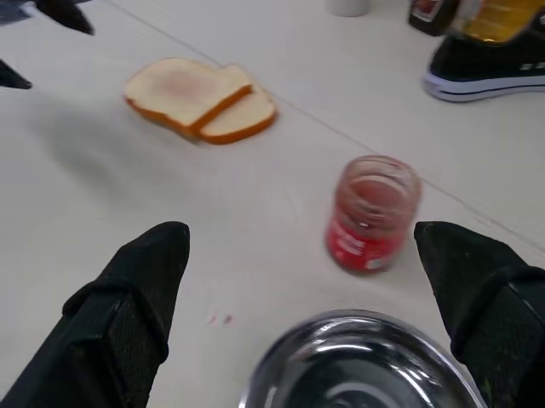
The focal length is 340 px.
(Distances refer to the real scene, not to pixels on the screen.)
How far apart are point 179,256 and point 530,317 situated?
0.262ft

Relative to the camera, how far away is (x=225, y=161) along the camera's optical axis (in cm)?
34.4

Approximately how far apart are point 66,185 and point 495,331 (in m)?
0.350

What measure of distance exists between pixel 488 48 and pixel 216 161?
1.103 feet

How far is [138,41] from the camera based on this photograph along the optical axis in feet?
1.675

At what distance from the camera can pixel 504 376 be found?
65 mm

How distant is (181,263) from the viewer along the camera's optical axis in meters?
0.097

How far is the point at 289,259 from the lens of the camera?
0.900 feet

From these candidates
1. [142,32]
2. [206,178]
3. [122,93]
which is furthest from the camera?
[142,32]

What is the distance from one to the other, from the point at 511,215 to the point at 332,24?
15.97 inches

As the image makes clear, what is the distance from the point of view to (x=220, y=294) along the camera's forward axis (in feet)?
0.835

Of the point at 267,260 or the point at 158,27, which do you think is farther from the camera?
the point at 158,27

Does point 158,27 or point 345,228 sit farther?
point 158,27

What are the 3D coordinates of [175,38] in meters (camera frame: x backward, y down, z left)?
(-0.514, -0.258, 0.142)

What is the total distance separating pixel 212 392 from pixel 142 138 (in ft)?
0.867

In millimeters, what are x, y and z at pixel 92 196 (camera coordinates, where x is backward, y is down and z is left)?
(-311, -9, 163)

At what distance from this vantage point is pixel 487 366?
7.0cm

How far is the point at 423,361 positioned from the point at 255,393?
0.108 metres

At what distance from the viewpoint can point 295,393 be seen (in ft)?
0.672

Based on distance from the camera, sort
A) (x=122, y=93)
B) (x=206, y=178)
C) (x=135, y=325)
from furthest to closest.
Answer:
(x=122, y=93)
(x=206, y=178)
(x=135, y=325)

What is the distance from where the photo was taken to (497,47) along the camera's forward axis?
0.385 metres

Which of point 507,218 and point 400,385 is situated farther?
point 507,218

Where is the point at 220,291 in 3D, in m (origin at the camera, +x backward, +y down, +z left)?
(-0.256, 0.065, 0.036)
